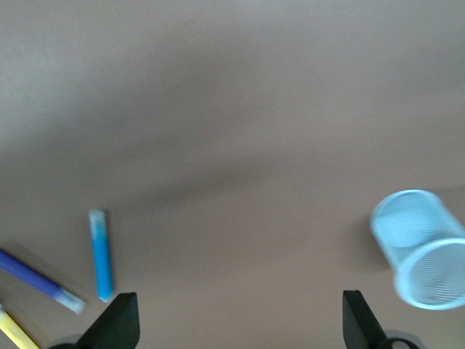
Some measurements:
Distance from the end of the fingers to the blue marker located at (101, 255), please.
About 32.6 cm straight-line.

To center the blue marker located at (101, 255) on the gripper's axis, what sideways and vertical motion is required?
Move 18.7 cm to the left and 7.4 cm down.

